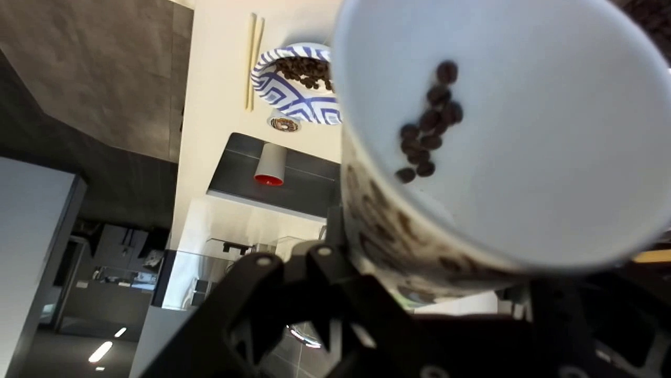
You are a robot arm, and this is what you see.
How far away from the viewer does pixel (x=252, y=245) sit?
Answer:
around 6.2 feet
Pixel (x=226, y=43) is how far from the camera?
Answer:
around 1.6 feet
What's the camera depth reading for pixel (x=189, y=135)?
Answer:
around 2.5 feet
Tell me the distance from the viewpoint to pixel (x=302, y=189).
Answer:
around 4.0 feet
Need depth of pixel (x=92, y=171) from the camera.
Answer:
around 12.4 feet
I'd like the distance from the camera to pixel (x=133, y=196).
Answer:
around 14.2 feet
